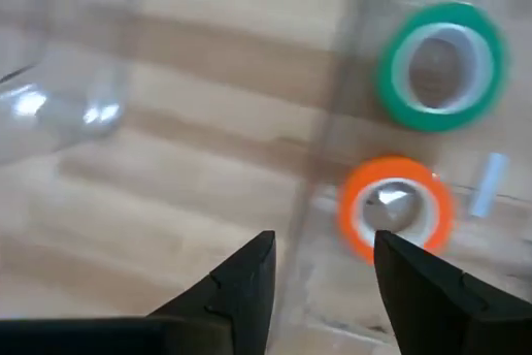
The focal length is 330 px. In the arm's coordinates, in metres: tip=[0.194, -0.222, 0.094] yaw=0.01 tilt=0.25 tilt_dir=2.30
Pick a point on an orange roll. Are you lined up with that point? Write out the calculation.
Orange roll: pixel (395, 207)
Going straight down, the gripper lands at: (340, 195)
Gap right in the picture ~ 0.033 m
Gap up in the picture ~ -0.012 m
Picture right, in the arm's axes = (cos(yaw), sin(yaw)) = (cos(0.01), sin(0.01)) = (1.000, 0.010)
Picture up, in the arm's axes = (-sin(yaw), cos(yaw)) = (-0.010, 1.000)
Move = gap right * picture right + gap up * picture up = 0.033 * (1.000, 0.010) + (-0.012) * (-0.010, 1.000) = (0.033, -0.012) m
Goal = tip + move = (0.194, -0.222) + (0.033, -0.012) = (0.227, -0.234) m
Distance to move = sqrt(0.033**2 + (-0.012)**2) = 0.035 m
Lined up (within 0.02 m)? 0.035 >= 0.02, so no
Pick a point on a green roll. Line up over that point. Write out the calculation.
Green roll: pixel (441, 68)
Going straight down, the gripper lands at: (340, 195)
Gap right in the picture ~ 0.054 m
Gap up in the picture ~ 0.070 m
Picture right, in the arm's axes = (cos(yaw), sin(yaw)) = (cos(0.01), sin(0.01)) = (1.000, 0.010)
Picture up, in the arm's axes = (-sin(yaw), cos(yaw)) = (-0.010, 1.000)
Move = gap right * picture right + gap up * picture up = 0.054 * (1.000, 0.010) + 0.070 * (-0.010, 1.000) = (0.053, 0.071) m
Goal = tip + move = (0.194, -0.222) + (0.053, 0.071) = (0.247, -0.151) m
Distance to move = sqrt(0.053**2 + 0.071**2) = 0.089 m
Lined up before the move (within 0.02 m)? 0.089 >= 0.02, so no
